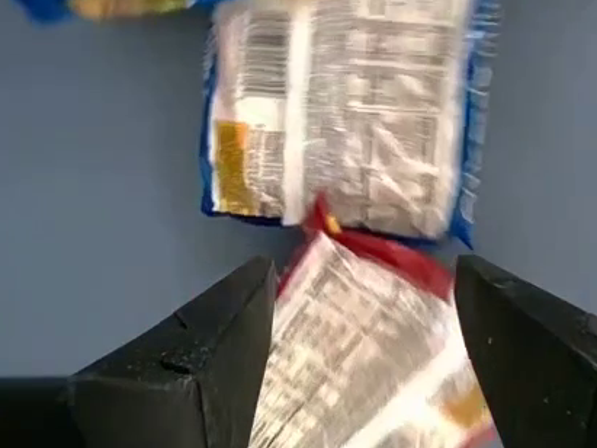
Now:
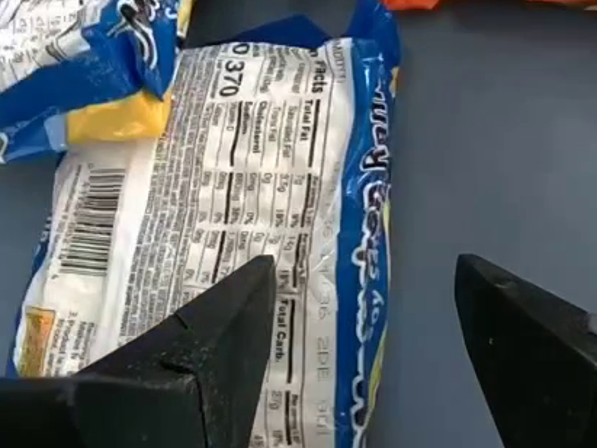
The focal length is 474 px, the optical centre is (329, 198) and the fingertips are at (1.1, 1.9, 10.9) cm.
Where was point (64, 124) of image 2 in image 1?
out of view
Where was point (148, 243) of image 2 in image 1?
[317, 74]
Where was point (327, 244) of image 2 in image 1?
[456, 79]
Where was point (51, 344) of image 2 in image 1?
[248, 146]
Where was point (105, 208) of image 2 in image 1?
[275, 46]
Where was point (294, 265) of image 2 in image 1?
[432, 93]
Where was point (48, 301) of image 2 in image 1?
[238, 116]
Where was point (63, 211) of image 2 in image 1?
[235, 48]
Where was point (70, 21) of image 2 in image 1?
out of view
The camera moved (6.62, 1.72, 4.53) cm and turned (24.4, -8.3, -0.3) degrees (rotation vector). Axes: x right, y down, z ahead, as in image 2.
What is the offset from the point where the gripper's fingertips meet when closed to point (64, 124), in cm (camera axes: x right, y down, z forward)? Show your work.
Match in image 1: out of view, so can't triangulate
Estimated depth: about 12.1 cm
Right of the camera = (x - centre x) * depth / focal length = (64 - 329) * 12.1 / 474 = -6.8 cm
Down from the camera = (y - centre y) * depth / focal length = (124 - 198) * 12.1 / 474 = -1.9 cm
From the fingertips = (right, down, depth) - fingertips = (-6.8, -1.9, 12.1) - (1.1, 1.9, 10.9) = (-7.9, -3.8, 1.2) cm
Between the fingers? no
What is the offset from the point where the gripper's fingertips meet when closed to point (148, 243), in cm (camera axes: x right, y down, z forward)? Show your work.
Match in image 1: (317, 74)
Lens distortion: small
Corrected for the turn = (317, 74) rotated by (-24.4, 8.3, 0.3) degrees = (387, 280)
Parallax in x = 387 - 148 = 239 px
Pixels from centre = 387 - 329 = 58 px
Depth = (focal length * move right - pixels from centre * move ahead) / parallax = (474 * 6.62 - 58 * 4.53) / 239 = (3137.88 - 262.74) / 239 = 2875.14 / 239 = 12.0 cm
Right of the camera = (x - centre x) * depth / focal length = (148 - 329) * 12.0 / 474 = -4.6 cm
Down from the camera = (y - centre y) * depth / focal length = (243 - 198) * 12.0 / 474 = 1.1 cm
From the fingertips = (right, down, depth) - fingertips = (-4.6, 1.1, 12.0) - (1.1, 1.9, 10.9) = (-5.7, -0.8, 1.1) cm
Between the fingers? no
